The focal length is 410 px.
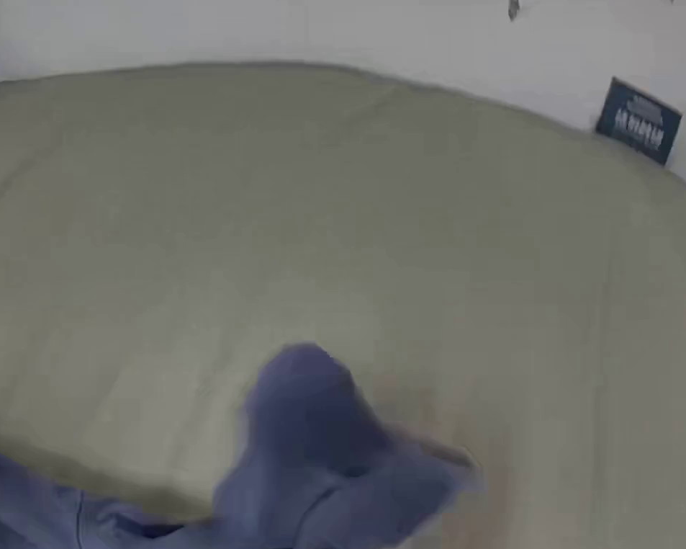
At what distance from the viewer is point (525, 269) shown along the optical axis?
13.77 inches

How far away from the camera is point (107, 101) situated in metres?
0.598

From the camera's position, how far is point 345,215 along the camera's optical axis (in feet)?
1.229

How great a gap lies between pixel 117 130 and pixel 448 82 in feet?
1.933

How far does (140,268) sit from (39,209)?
0.190 m

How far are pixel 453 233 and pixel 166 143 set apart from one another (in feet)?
1.150

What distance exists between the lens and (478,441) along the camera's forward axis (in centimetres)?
23.1

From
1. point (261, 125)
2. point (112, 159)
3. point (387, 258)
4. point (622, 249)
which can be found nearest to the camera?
point (387, 258)

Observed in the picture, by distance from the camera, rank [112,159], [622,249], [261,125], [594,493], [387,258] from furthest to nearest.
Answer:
[261,125] > [112,159] > [622,249] > [387,258] > [594,493]

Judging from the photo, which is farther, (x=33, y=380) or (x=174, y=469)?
(x=33, y=380)

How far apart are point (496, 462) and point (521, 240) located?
230mm

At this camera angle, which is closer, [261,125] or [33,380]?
[33,380]

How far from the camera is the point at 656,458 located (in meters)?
0.229

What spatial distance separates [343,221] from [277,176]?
9.8cm

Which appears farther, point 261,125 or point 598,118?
point 598,118

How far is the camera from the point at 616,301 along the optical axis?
33.8cm

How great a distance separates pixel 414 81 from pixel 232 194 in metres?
0.510

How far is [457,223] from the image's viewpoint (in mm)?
385

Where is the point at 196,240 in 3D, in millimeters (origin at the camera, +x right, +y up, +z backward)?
(-122, 32, -336)

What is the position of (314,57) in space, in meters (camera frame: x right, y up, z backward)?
(-0.047, 0.442, -0.768)

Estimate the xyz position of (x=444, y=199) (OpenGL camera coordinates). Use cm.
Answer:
(10.3, 7.8, -41.3)

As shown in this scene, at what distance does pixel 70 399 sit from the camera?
22.2 centimetres

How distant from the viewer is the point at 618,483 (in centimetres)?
21.5
